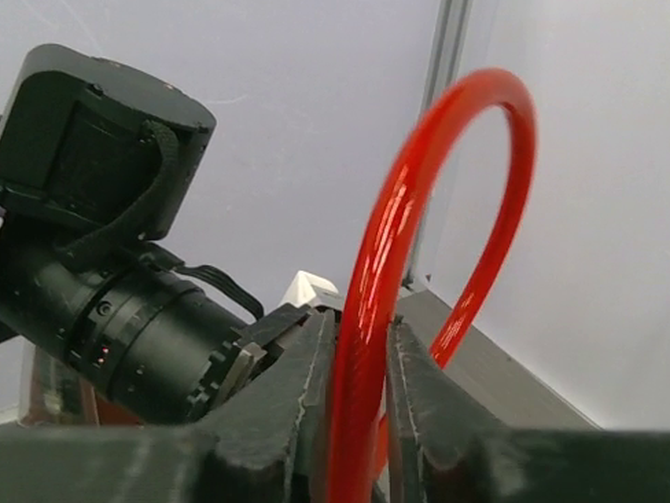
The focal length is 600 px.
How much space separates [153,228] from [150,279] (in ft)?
0.067

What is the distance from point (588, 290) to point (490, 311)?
0.556 feet

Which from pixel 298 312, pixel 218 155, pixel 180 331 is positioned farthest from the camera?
pixel 218 155

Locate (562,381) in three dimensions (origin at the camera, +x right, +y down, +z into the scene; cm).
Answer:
(29.8, 17.0, 75.5)

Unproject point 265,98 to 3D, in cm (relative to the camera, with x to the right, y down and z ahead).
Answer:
(-7.9, -17.6, 69.5)

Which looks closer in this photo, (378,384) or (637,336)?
(378,384)

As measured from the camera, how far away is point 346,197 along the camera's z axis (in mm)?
839

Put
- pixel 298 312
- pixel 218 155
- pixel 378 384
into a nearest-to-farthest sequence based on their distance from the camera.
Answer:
pixel 378 384 → pixel 298 312 → pixel 218 155

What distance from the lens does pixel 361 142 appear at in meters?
0.804

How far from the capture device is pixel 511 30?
0.716 meters

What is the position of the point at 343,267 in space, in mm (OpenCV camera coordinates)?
(15, 24, 907)

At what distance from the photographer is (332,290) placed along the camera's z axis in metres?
0.331

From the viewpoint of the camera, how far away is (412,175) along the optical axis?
12.9 cm

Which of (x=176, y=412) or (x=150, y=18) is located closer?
(x=176, y=412)

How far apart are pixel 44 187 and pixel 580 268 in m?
0.629

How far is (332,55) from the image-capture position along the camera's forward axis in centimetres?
71.5

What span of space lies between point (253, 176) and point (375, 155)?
0.611 ft

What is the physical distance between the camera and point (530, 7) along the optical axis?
687 millimetres

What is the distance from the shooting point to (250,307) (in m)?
0.285

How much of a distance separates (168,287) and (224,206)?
19.82 inches

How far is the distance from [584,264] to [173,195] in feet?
1.924

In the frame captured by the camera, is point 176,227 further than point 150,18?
Yes

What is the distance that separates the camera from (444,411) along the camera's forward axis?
0.086m
